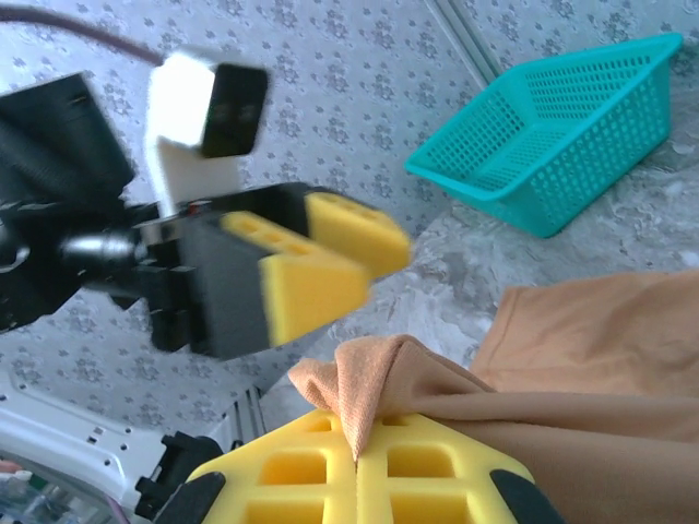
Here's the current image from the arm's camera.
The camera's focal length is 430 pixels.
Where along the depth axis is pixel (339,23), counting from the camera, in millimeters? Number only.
711

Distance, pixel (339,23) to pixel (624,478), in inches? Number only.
30.2

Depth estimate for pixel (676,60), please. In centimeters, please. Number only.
54.1

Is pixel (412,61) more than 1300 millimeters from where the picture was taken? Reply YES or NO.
NO

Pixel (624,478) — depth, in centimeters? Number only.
9.4

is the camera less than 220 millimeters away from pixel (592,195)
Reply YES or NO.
NO

